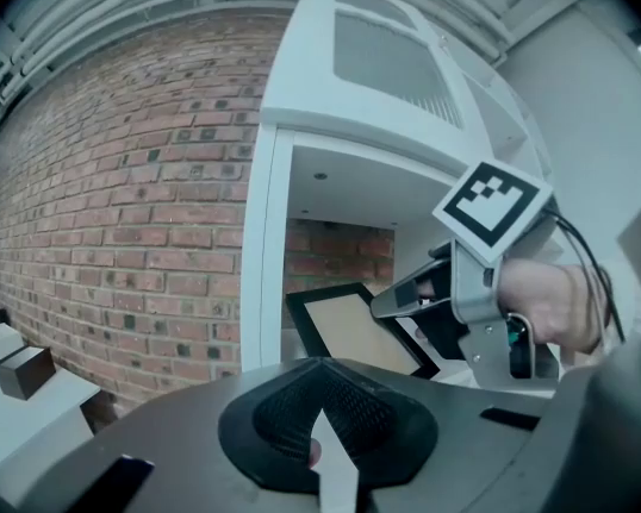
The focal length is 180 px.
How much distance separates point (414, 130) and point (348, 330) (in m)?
0.212

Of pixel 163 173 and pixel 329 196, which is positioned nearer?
pixel 329 196

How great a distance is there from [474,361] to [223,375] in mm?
516

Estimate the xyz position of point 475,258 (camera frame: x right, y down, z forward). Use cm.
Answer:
(10.1, -0.1, 9.7)

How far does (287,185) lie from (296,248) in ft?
1.004

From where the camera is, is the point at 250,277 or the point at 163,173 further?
the point at 163,173

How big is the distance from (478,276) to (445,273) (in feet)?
0.128

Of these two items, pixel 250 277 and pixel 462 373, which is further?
pixel 462 373

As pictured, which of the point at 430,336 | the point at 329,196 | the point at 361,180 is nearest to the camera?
the point at 430,336

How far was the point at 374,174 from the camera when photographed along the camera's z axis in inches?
7.03

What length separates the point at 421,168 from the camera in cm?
16.4

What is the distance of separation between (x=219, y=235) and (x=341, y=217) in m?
0.288

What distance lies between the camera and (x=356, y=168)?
171mm

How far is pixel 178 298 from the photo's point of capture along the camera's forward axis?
36.5cm

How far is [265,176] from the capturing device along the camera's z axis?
0.129 m

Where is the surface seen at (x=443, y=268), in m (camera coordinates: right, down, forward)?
(0.103, 0.008, 0.134)

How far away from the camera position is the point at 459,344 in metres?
0.115

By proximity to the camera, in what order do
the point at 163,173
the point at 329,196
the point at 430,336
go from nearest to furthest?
the point at 430,336
the point at 329,196
the point at 163,173

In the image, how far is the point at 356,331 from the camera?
0.590 feet

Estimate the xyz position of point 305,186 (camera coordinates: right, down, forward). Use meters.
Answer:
(-0.018, -0.087, 0.216)

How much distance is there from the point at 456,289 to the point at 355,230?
0.379 m

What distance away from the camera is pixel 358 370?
84 millimetres

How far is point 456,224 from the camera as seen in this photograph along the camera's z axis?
0.113m
